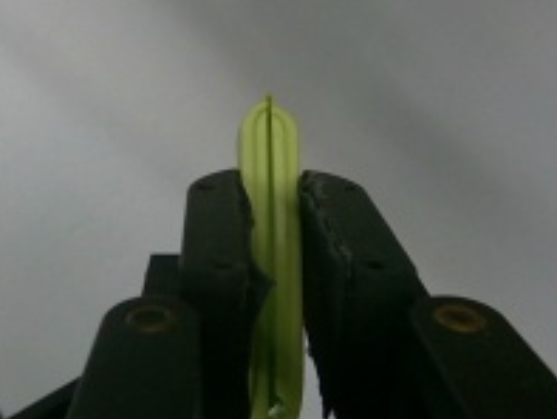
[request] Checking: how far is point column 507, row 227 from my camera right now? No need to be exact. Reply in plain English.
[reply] Roughly 0.21 m from the viewpoint.
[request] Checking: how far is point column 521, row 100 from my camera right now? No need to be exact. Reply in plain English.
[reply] Roughly 0.20 m from the viewpoint.
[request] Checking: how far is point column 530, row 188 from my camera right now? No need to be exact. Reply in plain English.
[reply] Roughly 0.21 m from the viewpoint.
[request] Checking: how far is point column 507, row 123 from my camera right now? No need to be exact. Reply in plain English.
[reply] Roughly 0.20 m from the viewpoint.
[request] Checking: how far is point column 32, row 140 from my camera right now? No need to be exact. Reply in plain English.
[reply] Roughly 0.19 m from the viewpoint.
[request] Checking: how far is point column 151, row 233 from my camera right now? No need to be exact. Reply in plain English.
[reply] Roughly 0.20 m from the viewpoint.
